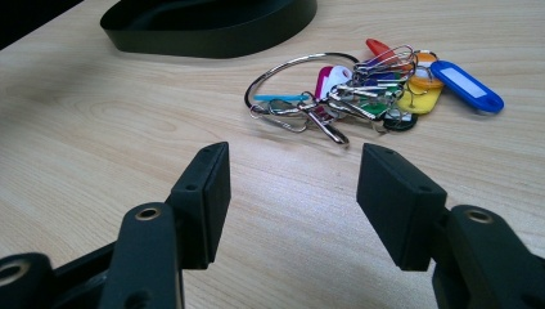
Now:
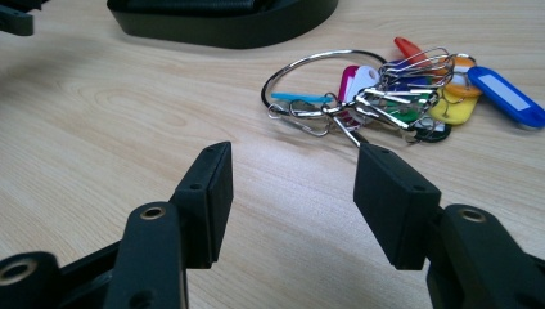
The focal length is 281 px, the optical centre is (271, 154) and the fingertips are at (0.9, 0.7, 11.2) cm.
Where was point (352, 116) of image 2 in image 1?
[327, 111]
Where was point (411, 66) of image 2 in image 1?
[380, 63]
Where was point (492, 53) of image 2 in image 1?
[455, 49]
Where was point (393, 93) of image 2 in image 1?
[363, 88]
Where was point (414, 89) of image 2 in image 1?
[381, 83]
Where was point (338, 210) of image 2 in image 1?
[318, 197]
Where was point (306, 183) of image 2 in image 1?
[287, 175]
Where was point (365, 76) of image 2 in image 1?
[339, 75]
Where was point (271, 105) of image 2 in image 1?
[253, 106]
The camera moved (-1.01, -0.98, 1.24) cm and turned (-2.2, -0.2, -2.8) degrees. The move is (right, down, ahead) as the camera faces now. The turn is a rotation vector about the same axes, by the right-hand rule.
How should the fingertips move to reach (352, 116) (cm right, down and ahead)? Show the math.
Same point in image 1: (327, 111)
Lens distortion: small
Without the rotation = (327, 111) rotated by (2.2, 0.2, 2.8) degrees = (331, 103)
Parallax in x = 331 − 352 = -21 px
Pixels from centre = 331 − 271 = 60 px
Depth = (focal length × move right − pixels from centre × move ahead) ÷ parallax = (281 × (-1.01) − 60 × 1.24) ÷ (-21) = (-283.81 − 74.4) ÷ (-21) = -358.21 ÷ (-21) = 17.1 cm
Right of the camera = (x − centre x) × depth ÷ focal length = (352 − 271) × 17.1 ÷ 281 = 4.9 cm
Down from the camera = (y − centre y) × depth ÷ focal length = (116 − 154) × 17.1 ÷ 281 = -2.3 cm
Offset = (right, down, depth) − fingertips = (4.9, -2.3, 17.1) − (0.9, 0.7, 11.2) = (4.0, -3.0, 5.9) cm
Would the fingertips close on that exact spot? no
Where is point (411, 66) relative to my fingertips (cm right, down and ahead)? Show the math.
Same point in image 1: (380, 63)
Lens distortion: small
Without the rotation = (380, 63) rotated by (2.2, 0.2, 2.8) degrees = (387, 56)
Parallax in x = 387 − 411 = -24 px
Pixels from centre = 387 − 271 = 116 px
Depth = (focal length × move right − pixels from centre × move ahead) ÷ parallax = (281 × (-1.01) − 116 × 1.24) ÷ (-24) = (-283.81 − 143.84) ÷ (-24) = -427.65 ÷ (-24) = 17.8 cm
Right of the camera = (x − centre x) × depth ÷ focal length = (411 − 271) × 17.8 ÷ 281 = 8.9 cm
Down from the camera = (y − centre y) × depth ÷ focal length = (66 − 154) × 17.8 ÷ 281 = -5.6 cm
Offset = (right, down, depth) − fingertips = (8.9, -5.6, 17.8) − (0.9, 0.7, 11.2) = (8.0, -6.3, 6.6) cm
Would the fingertips close on that exact spot? no
